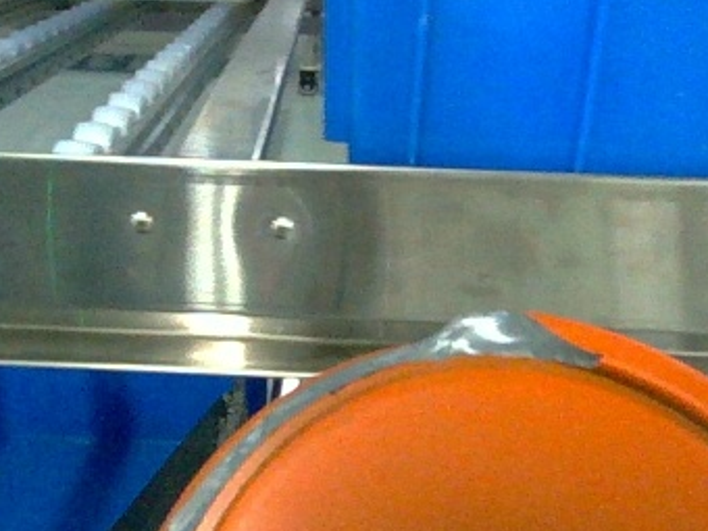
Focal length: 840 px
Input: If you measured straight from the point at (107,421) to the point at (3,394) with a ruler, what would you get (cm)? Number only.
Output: 12.7
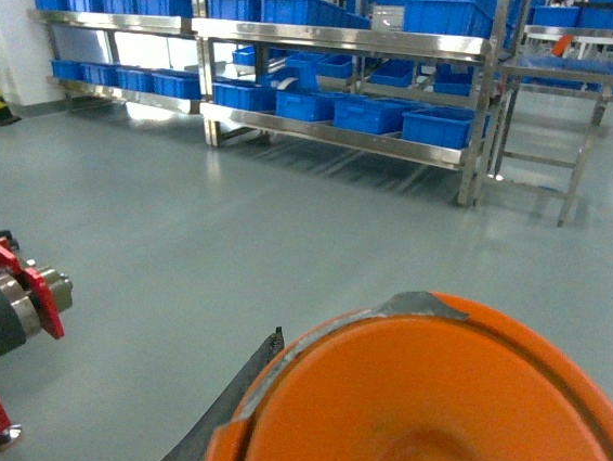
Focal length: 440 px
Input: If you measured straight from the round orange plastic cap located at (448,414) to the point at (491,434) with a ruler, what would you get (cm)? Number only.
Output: 0.9
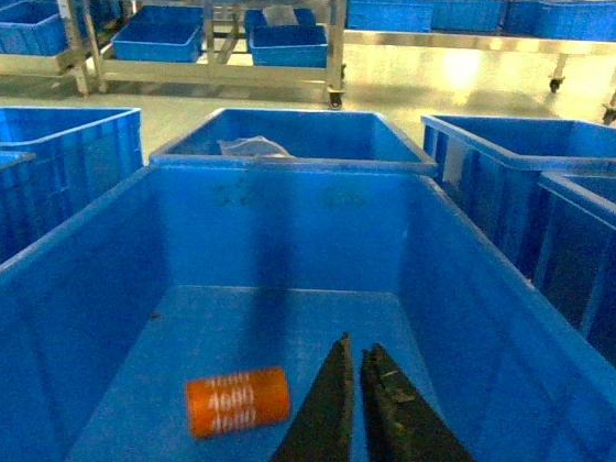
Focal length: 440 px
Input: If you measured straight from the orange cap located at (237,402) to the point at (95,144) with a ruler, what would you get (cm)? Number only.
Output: 58.8
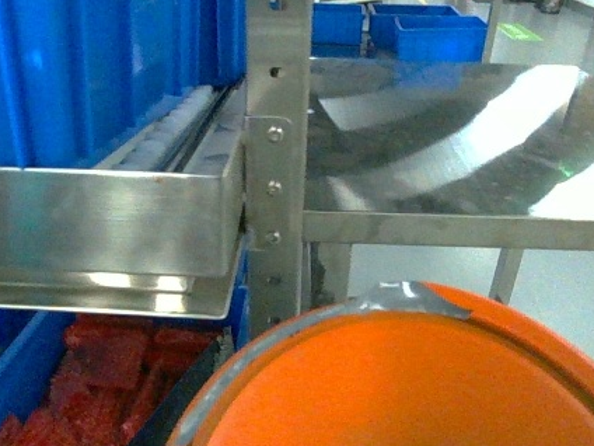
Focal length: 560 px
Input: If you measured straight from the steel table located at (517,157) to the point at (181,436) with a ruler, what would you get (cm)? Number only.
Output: 70.4
